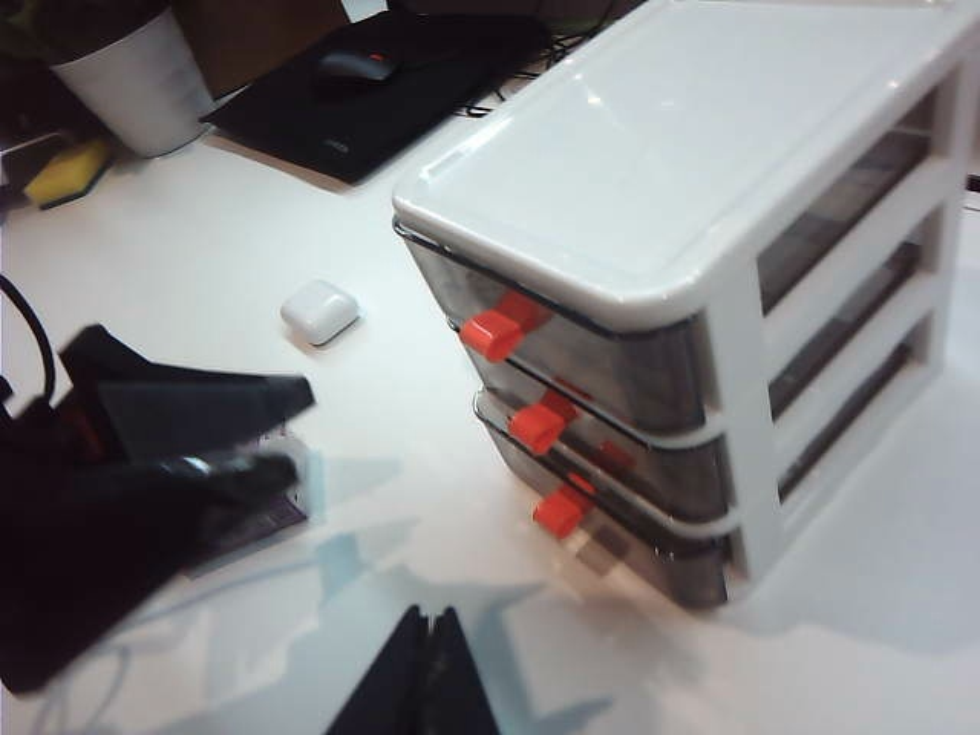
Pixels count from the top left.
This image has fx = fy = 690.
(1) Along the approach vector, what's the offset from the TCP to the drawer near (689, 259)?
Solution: 10.5 cm ahead.
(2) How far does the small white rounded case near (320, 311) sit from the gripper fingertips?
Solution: 40.0 cm in a straight line.
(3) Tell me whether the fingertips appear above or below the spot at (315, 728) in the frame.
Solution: The fingertips appear above the spot at (315, 728) in the frame.
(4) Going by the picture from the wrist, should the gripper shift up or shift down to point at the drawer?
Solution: Up, in the image.
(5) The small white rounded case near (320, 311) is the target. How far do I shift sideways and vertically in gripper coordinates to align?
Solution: It's 11.9 cm left and 13.4 cm down.
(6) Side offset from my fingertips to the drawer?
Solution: Should be 5.6 cm right.
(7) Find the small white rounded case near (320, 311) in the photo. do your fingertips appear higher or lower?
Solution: The fingertips are lower in the photo.
